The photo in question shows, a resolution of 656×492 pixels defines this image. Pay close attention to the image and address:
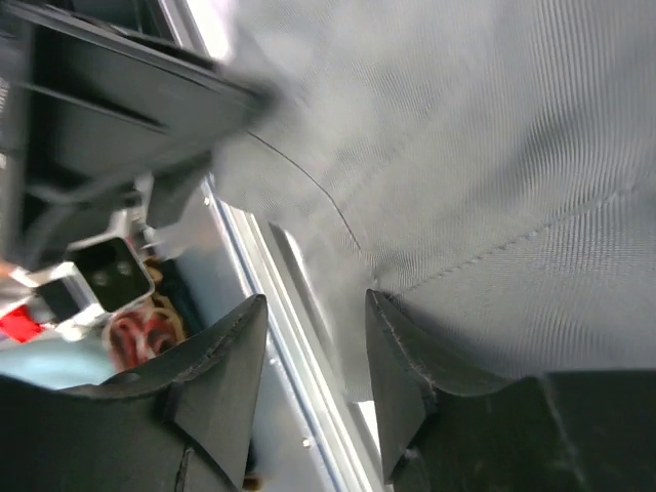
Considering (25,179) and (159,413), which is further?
(25,179)

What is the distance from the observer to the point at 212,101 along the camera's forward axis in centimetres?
14.1

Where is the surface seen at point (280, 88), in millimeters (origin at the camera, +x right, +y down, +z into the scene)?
(-21, -69, 174)

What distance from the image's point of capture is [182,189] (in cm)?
23.3

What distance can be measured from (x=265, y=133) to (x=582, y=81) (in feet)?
0.440

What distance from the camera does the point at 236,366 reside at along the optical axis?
9.8 cm

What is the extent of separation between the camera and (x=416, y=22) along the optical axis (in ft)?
0.373

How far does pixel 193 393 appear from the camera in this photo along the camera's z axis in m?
0.069

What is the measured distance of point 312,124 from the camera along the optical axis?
16.7cm

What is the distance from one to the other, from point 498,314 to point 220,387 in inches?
3.39

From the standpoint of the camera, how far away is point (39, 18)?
0.131 m

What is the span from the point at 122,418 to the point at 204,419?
0.028m

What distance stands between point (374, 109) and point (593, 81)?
67 millimetres

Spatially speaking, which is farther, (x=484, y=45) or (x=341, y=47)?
(x=341, y=47)

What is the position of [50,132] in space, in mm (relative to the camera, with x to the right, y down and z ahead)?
(-105, -44, 151)

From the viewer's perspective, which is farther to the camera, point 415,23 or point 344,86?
point 344,86

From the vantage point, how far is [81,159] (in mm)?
155
